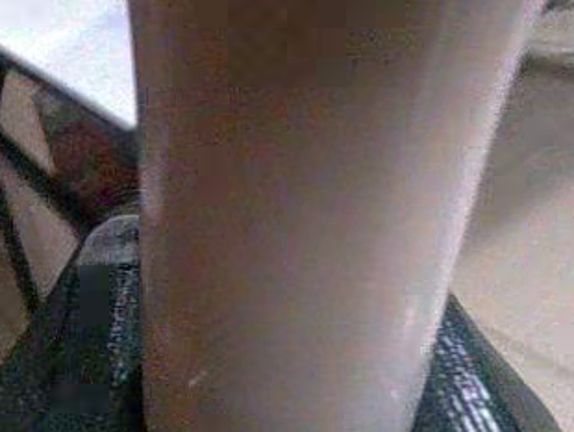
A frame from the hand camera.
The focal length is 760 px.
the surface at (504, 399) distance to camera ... 0.065 m
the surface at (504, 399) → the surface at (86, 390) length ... 0.034 m
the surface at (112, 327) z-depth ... 0.065 m
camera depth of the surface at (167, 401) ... 0.060 m
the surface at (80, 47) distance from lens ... 0.491 m
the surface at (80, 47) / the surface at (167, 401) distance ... 0.467 m
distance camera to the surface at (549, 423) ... 0.066 m
